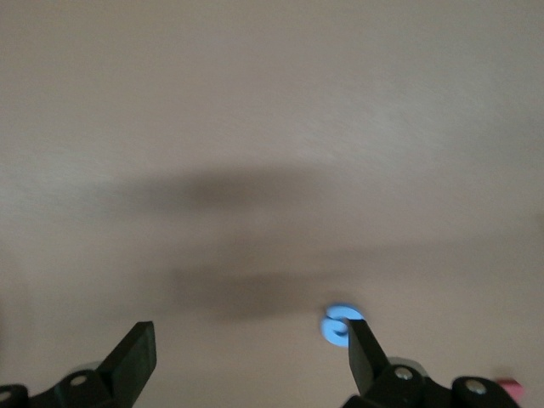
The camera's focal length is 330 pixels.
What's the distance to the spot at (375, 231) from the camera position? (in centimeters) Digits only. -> 24.4
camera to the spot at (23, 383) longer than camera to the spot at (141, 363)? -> Yep.
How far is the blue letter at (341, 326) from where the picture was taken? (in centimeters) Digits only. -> 24.9
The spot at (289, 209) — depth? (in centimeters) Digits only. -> 24.6
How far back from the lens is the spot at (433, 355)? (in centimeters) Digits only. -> 25.2
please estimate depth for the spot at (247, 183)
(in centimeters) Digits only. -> 24.6
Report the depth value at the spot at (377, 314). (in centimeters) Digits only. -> 25.1
